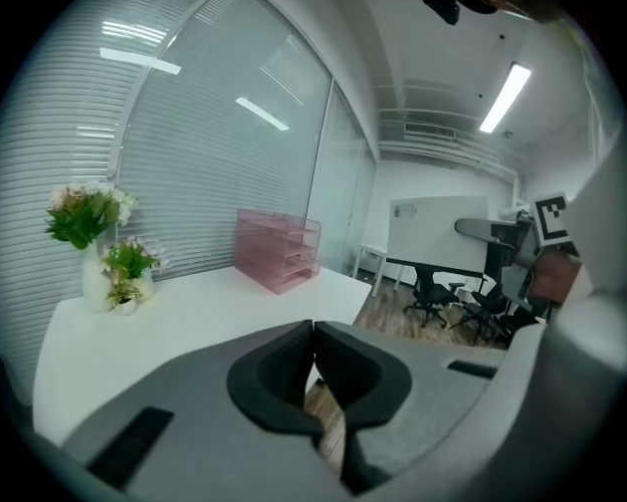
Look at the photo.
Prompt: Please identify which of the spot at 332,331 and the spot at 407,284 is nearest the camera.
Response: The spot at 332,331.

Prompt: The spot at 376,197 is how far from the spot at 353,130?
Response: Roughly 1.86 metres.

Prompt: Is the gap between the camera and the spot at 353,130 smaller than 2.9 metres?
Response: Yep.

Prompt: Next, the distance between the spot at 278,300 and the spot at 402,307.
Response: Roughly 2.42 metres.

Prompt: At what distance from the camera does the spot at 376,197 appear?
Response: Roughly 3.17 metres.

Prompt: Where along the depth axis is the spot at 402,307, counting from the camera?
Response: Roughly 2.18 metres.

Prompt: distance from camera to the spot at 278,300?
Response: Roughly 0.53 metres.

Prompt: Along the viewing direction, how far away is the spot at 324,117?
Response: Roughly 1.01 metres.

